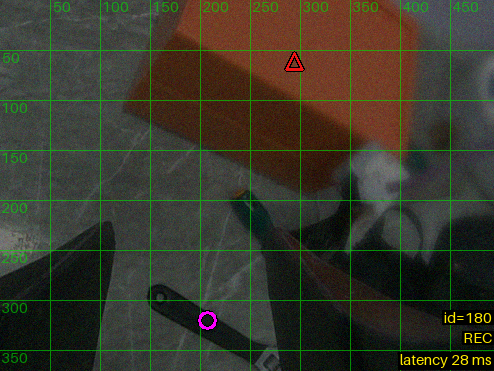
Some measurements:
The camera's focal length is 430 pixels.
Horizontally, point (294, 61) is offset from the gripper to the right.
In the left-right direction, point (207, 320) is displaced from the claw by 0.3 inches to the right.
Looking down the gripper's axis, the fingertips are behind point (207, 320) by 3.1 inches.
